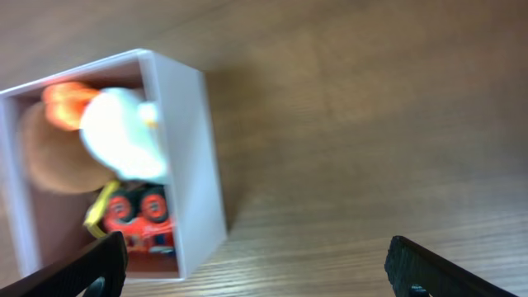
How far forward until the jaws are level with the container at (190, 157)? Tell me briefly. Still 14.7 centimetres.
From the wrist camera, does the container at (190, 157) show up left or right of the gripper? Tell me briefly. Left, judging by the image.
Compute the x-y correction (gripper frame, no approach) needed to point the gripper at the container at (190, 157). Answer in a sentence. It's 6.6 centimetres left and 3.9 centimetres down in the gripper's frame.
